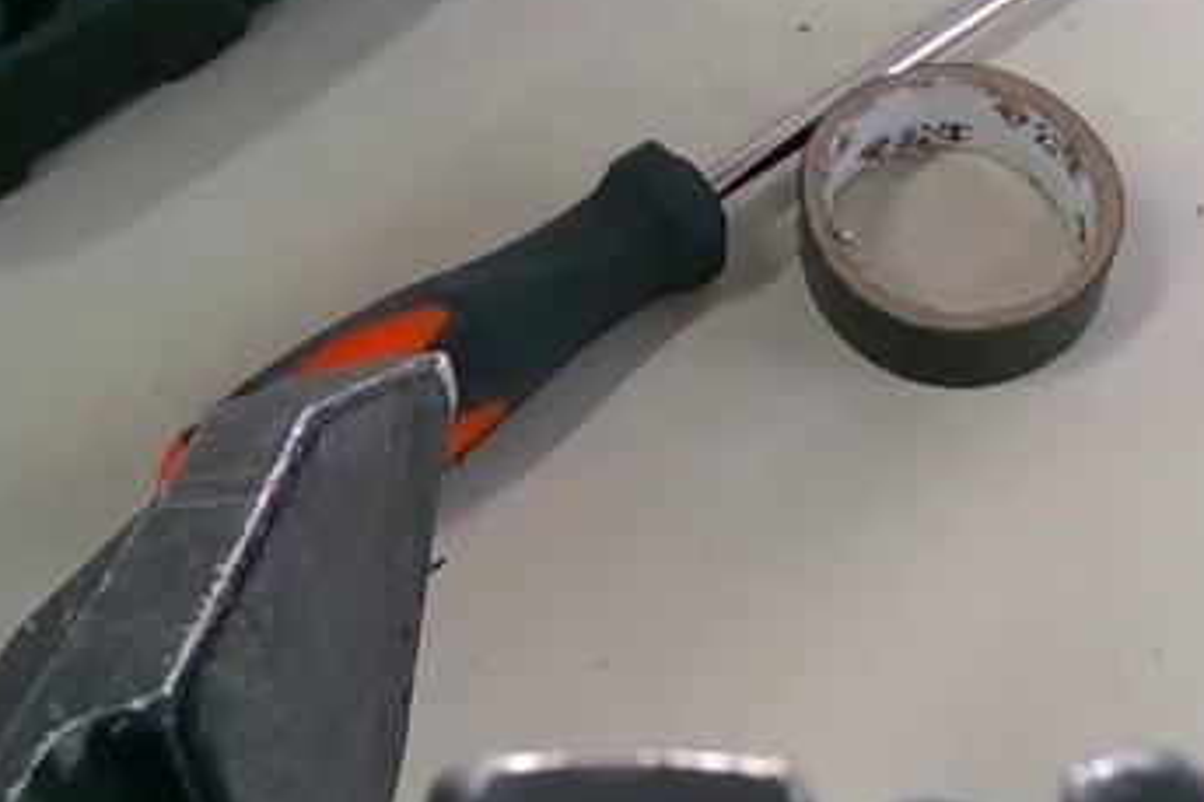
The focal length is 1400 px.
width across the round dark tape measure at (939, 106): 4.9 cm
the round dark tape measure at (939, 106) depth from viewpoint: 23.3 cm
